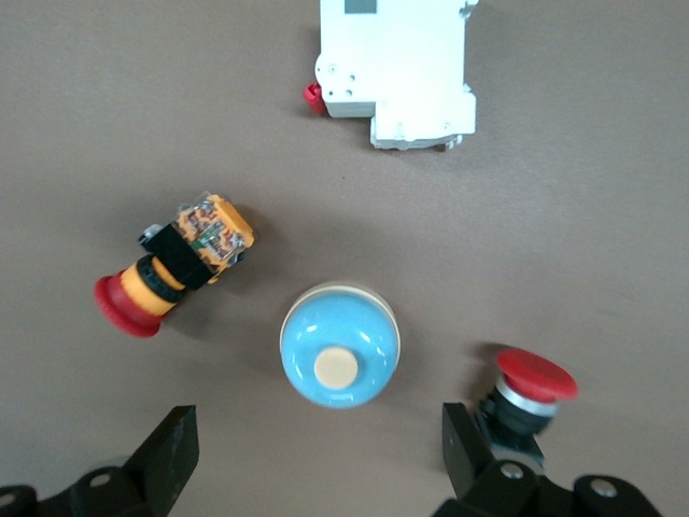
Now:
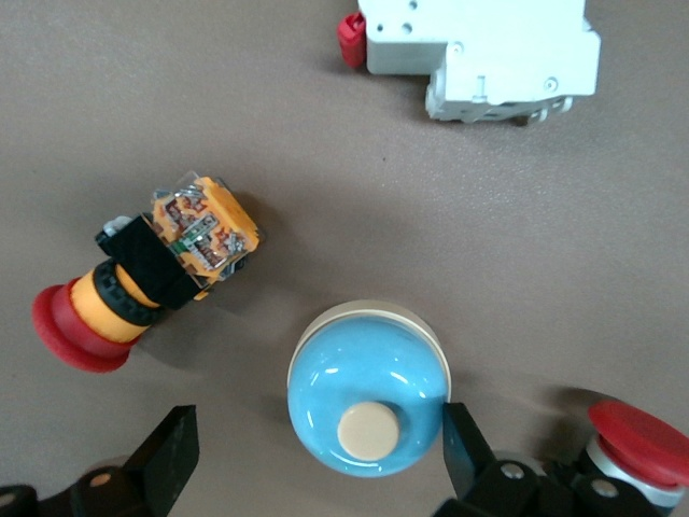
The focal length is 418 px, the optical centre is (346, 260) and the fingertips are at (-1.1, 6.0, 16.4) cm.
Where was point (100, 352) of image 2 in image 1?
[142, 322]
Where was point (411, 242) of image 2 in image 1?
[366, 238]
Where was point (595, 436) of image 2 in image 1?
[501, 375]
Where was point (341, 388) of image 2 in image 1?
[318, 340]
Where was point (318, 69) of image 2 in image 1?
[293, 115]
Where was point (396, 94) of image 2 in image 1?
[350, 130]
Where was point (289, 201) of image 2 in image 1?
[275, 211]
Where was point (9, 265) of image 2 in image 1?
[68, 264]
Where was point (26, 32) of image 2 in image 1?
[82, 94]
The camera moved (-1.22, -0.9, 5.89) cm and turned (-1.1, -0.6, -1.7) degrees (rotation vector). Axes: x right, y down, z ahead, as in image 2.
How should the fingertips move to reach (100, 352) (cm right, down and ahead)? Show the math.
Same point in image 1: (142, 322)
Lens distortion: small
With the camera's turn undone = (142, 322) rotated by (1.1, 0.6, 1.7) degrees = (146, 308)
Parallax in x = 146 - 100 = 46 px
Pixels from centre = 146 - 346 = -200 px
Depth = (focal length × move right - pixels from centre × move ahead) / parallax = (418 × (-1.22) - (-200) × 5.89) / 46 = (-509.96 - (-1178)) / 46 = 668.04 / 46 = 14.5 cm
Right of the camera = (x - centre x) × depth / focal length = (100 - 346) × 14.5 / 418 = -8.5 cm
Down from the camera = (y - centre y) × depth / focal length = (352 - 260) × 14.5 / 418 = 3.2 cm
Offset = (right, down, depth) - fingertips = (-8.5, 3.2, 14.5) - (-1.1, 6.0, 16.4) = (-7.4, -2.8, -1.9) cm
Is that point where the fingertips would close? no
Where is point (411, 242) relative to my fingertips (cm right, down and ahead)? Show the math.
Same point in image 1: (366, 238)
Lens distortion: small
With the camera's turn undone = (366, 238) rotated by (1.1, 0.6, 1.7) degrees = (371, 231)
Parallax in x = 371 - 411 = -40 px
Pixels from centre = 371 - 346 = 25 px
Depth = (focal length × move right - pixels from centre × move ahead) / parallax = (418 × (-1.22) - 25 × 5.89) / (-40) = (-509.96 - 147.25) / (-40) = -657.21 / (-40) = 16.4 cm
Right of the camera = (x - centre x) × depth / focal length = (411 - 346) × 16.4 / 418 = 2.6 cm
Down from the camera = (y - centre y) × depth / focal length = (242 - 260) × 16.4 / 418 = -0.7 cm
Offset = (right, down, depth) - fingertips = (2.6, -0.7, 16.4) - (-1.1, 6.0, 16.4) = (3.7, -6.7, 0.0) cm
Is that point where the fingertips would close? no
